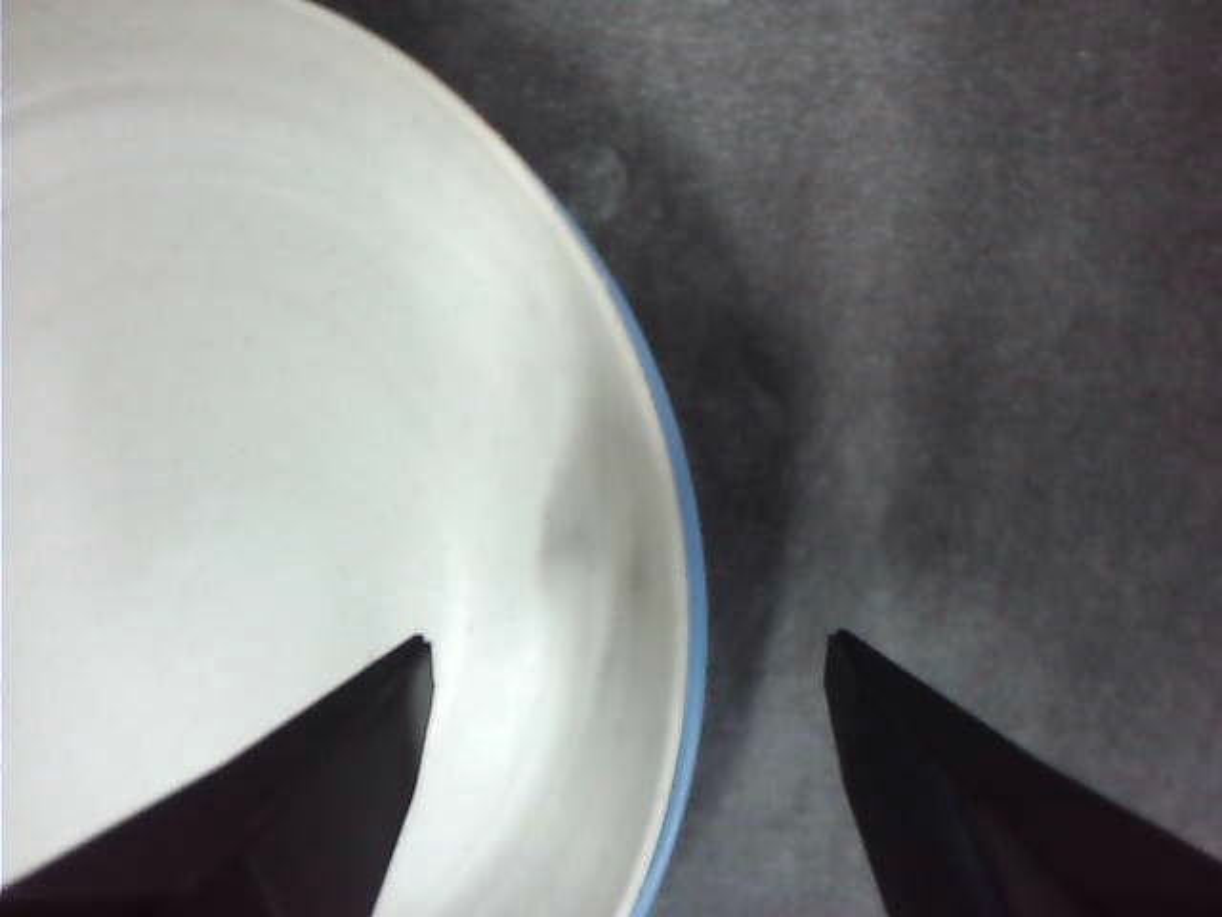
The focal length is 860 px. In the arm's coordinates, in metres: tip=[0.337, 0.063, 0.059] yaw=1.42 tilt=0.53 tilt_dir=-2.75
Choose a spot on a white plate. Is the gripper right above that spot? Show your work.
White plate: pixel (337, 409)
Going straight down, the gripper lands at: (650, 652)
Offset right in the picture ≈ -0.065 m
Offset up in the picture ≈ 0.041 m
Picture right, in the arm's axes = (cos(yaw), sin(yaw)) = (cos(1.42), sin(1.42)) = (0.150, 0.989)
Picture up, in the arm's axes = (-sin(yaw), cos(yaw)) = (-0.989, 0.150)
Move = offset right × picture right + offset up × picture up = -0.065 × (0.150, 0.989) + 0.041 × (-0.989, 0.150) = (-0.050, -0.058) m
Target = tip + move = (0.337, 0.063) + (-0.050, -0.058) = (0.287, 0.005) m
Length of the move = √((-0.050)² + (-0.058)²) = 0.077 m
Lined up (within 0.02 m)? 0.077 ≥ 0.02, so no
